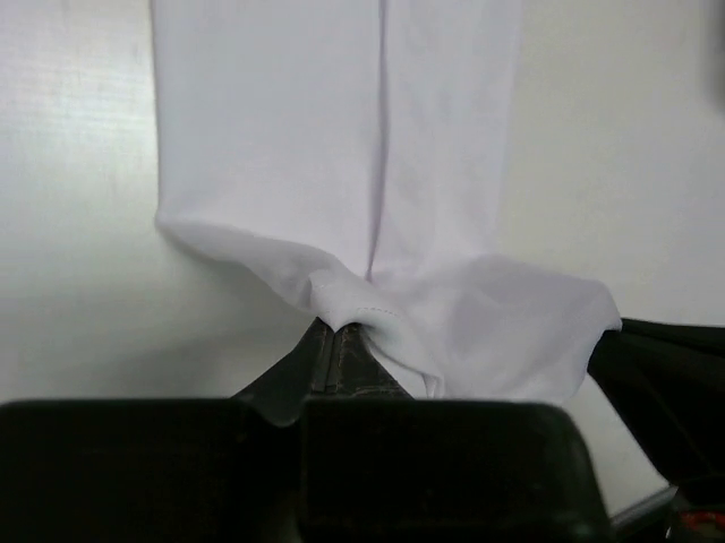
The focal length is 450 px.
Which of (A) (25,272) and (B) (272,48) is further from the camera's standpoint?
(B) (272,48)

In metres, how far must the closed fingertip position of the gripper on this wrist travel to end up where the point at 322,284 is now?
0.02

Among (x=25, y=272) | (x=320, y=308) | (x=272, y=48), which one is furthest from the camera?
(x=272, y=48)

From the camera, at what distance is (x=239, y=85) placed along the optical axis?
210 millimetres

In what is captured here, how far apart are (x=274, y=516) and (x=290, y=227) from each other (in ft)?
0.61

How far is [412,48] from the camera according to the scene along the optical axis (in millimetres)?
250

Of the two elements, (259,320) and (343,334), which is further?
(259,320)

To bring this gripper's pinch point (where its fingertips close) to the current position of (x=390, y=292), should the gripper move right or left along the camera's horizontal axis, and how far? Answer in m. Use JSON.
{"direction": "right", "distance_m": 0.026}

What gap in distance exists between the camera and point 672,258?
0.40m

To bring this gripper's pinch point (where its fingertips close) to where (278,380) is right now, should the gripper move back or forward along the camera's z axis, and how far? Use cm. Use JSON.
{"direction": "back", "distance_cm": 6.0}

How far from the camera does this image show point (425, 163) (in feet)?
0.87

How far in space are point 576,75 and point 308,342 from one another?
0.31m

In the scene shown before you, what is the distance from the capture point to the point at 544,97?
0.30 metres

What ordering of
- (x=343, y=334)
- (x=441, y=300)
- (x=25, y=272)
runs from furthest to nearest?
(x=441, y=300) → (x=25, y=272) → (x=343, y=334)

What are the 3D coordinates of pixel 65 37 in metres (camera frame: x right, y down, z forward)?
(-0.116, -0.096, 0.177)

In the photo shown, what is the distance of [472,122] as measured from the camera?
277 mm

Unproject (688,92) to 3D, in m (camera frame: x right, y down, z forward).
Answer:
(0.290, -0.160, 0.382)

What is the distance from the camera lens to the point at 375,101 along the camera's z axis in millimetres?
244

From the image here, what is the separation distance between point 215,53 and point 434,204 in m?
0.14

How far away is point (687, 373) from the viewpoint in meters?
0.17

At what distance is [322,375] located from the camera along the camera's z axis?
93mm

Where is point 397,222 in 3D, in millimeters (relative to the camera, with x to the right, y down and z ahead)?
(25, -31, 259)

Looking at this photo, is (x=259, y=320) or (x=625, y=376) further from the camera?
(x=259, y=320)

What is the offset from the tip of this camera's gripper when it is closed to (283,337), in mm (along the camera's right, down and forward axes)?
(-32, 16, 88)

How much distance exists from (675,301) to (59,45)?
49.9 centimetres

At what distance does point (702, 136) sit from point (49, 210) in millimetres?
505

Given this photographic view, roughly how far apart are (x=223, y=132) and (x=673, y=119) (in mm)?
381
